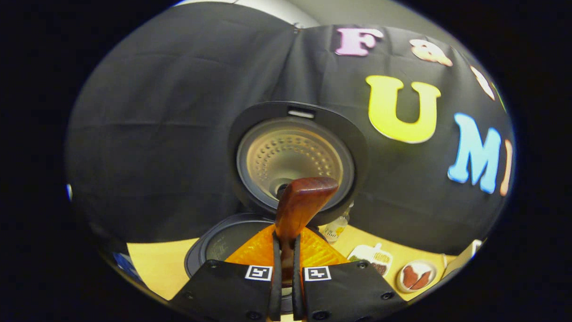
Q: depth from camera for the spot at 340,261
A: The depth at the spot at 340,261 is 2.9 inches.
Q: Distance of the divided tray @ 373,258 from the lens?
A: The camera is separated from the divided tray @ 373,258 by 12.5 inches.
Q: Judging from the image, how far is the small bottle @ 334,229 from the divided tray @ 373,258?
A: The distance from the small bottle @ 334,229 to the divided tray @ 373,258 is 7.5 inches.
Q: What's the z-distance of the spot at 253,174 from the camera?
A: The distance from the camera to the spot at 253,174 is 9.7 inches.
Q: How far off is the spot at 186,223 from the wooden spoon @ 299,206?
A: The actual distance between the wooden spoon @ 299,206 and the spot at 186,223 is close to 37.7 inches.
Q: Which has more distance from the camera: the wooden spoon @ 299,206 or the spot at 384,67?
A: Depth comparison of the spot at 384,67 and the wooden spoon @ 299,206: the farther is the spot at 384,67.
